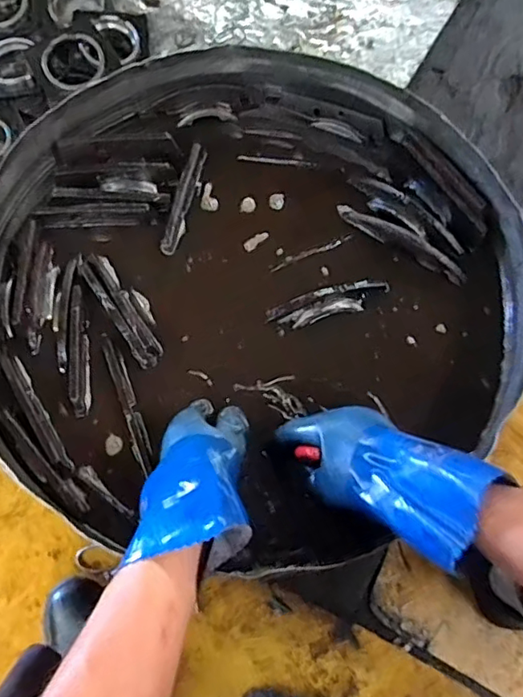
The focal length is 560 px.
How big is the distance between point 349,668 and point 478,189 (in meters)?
0.667

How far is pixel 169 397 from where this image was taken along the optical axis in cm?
57.7

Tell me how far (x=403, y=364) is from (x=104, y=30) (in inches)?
37.23

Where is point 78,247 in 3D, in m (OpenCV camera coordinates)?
(-0.210, -0.115, 0.632)

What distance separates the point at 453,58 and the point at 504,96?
13.3 cm

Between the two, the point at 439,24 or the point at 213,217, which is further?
the point at 439,24

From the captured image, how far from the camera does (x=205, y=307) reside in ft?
2.010

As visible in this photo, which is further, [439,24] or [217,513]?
[439,24]

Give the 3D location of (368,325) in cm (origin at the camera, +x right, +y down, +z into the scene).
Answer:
(11.5, -2.5, 60.9)

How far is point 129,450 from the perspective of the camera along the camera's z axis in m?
0.556

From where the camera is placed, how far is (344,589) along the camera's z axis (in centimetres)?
84.0

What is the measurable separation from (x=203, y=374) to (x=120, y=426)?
0.326ft

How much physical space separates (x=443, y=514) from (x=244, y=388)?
24.0cm

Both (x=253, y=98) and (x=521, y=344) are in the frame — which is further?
(x=253, y=98)

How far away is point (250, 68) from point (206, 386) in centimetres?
39.0

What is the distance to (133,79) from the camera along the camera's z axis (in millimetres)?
653

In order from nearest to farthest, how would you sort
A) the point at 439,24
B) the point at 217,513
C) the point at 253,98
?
the point at 217,513 < the point at 253,98 < the point at 439,24

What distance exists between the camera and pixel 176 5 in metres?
1.197

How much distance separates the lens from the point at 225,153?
0.685 metres

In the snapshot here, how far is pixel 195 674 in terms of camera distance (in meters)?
0.800

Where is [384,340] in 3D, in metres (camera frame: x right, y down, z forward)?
(0.131, -0.008, 0.604)

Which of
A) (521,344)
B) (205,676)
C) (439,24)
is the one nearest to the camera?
(521,344)

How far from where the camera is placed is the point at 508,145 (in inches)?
45.06
